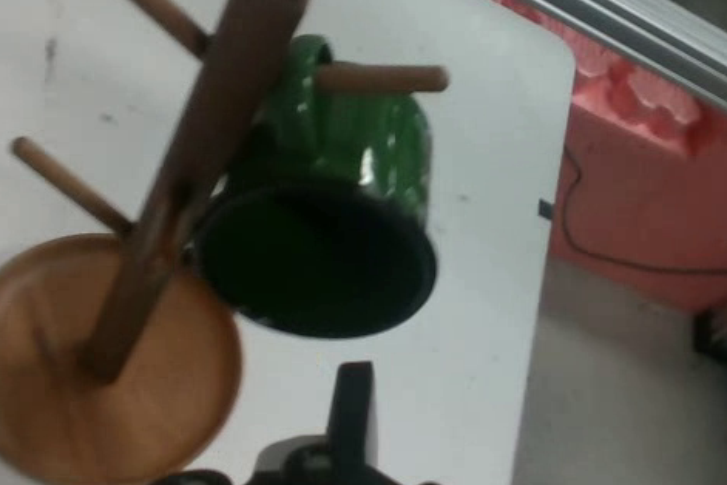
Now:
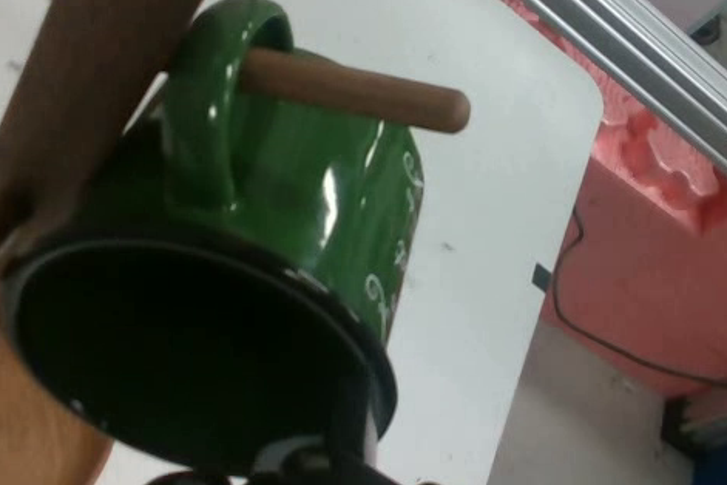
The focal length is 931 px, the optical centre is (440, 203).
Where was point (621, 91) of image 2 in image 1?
[596, 46]
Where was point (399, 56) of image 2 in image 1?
[395, 53]
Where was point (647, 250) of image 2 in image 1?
[648, 183]
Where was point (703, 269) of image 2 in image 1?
[701, 190]
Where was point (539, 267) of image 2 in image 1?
[542, 202]
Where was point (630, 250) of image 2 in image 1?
[633, 185]
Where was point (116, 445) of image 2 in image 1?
[244, 383]
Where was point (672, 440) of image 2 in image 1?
[704, 351]
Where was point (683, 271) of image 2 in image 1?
[683, 194]
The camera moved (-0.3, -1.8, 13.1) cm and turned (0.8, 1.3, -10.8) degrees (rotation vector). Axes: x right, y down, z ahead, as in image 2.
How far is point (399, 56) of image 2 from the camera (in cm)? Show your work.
In image 1: (395, 53)
Lens distortion: small
Without the rotation = (395, 53) rotated by (-0.8, -1.3, 10.8) degrees = (402, 58)
Shift in x = 402 - 399 = 3 px, too small to triangulate
Depth ≈ 64.3 cm
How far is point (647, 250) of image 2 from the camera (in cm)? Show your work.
In image 1: (648, 183)
Lens distortion: small
Without the rotation = (648, 183) rotated by (-0.8, -1.3, 10.8) degrees = (625, 233)
Shift in x = 625 - 647 = -22 px
Pixels from centre = 625 - 440 = 185 px
Depth = (focal length × move right - pixels from centre × move ahead) / shift = (931 × (-0.3) - 185 × 13.1) / (-22) = (-279.3 - 2423.5) / (-22) = -2702.8 / (-22) = 122.9 cm
